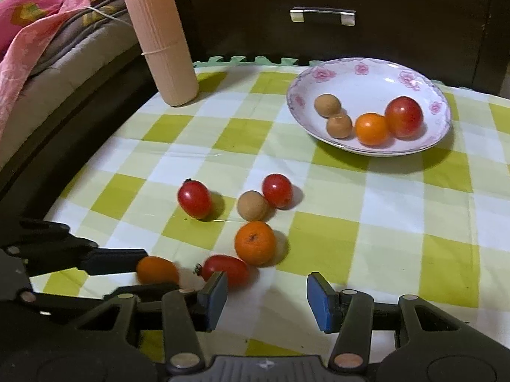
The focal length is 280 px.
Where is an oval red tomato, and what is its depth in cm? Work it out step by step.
Position in the image: (237, 271)
Opposite edges: (203, 263), (248, 277)
Span in the image = sqrt((248 - 203)**2 + (277 - 263)**2) = 47 px
True span ~ 3.4 cm
Distance = focal length * true span / span in the image = 280 * 3.4 / 47 = 20.3 cm
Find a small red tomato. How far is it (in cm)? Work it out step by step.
Position in the image: (194, 197)
Opposite edges: (182, 185), (209, 213)
Span in the image = sqrt((209 - 182)**2 + (213 - 185)**2) = 39 px
True span ~ 3.5 cm
Distance = focal length * true span / span in the image = 280 * 3.5 / 39 = 25.1 cm
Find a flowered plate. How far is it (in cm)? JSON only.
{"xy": [364, 84], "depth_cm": 31.2}
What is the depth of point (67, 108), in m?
0.298
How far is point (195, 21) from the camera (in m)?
0.389
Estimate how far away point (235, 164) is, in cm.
28.2
